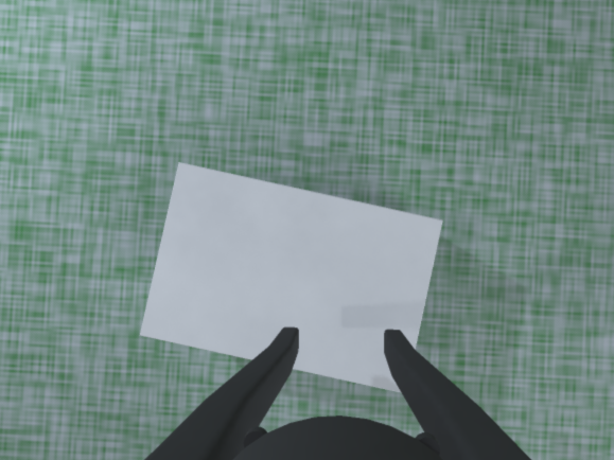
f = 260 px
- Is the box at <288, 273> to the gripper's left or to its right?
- Left.
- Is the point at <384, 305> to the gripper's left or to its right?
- Right.
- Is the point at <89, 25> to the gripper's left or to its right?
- Left.
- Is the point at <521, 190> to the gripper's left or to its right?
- Right.
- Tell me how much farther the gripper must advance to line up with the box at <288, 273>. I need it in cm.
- About 3.5 centimetres.
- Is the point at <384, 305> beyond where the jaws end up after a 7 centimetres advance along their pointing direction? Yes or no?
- No.
